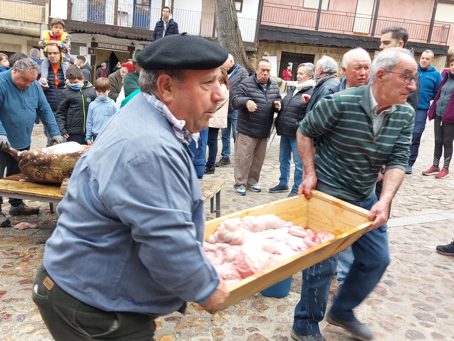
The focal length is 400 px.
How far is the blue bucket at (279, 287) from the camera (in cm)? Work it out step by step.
Opposite edges: (260, 292), (292, 277)
Physical size ~ 32.7 cm
Size in the image = sqrt((292 - 260)**2 + (292 - 277)**2) = 35 px
Distance from the camera = focal length * physical size / size in the image = 400 * 32.7 / 35 = 373.7 cm
